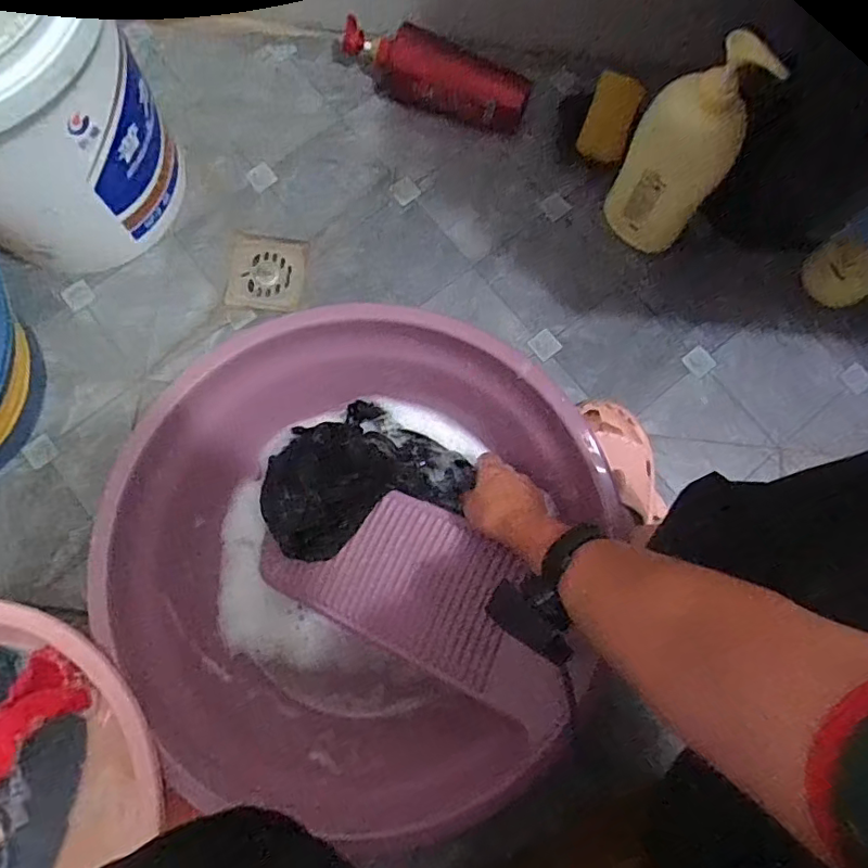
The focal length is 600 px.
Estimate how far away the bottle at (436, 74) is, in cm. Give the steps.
Endpoints: (341, 40), (526, 107)
Physical size ≈ 26.9 cm
Size in pixels = sqrt((526 - 341)^2 + (107 - 40)^2) = 197 px
Distance = focal length * physical size / size in pixels = 600 * 26.9 / 197 = 81.9 cm
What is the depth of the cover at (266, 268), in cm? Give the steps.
Endpoints: (228, 273), (306, 273)
Physical size ≈ 10.5 cm
Size in pixels = 306 - 228 = 78 px
Distance = focal length * physical size / size in pixels = 600 * 10.5 / 78 = 80.8 cm
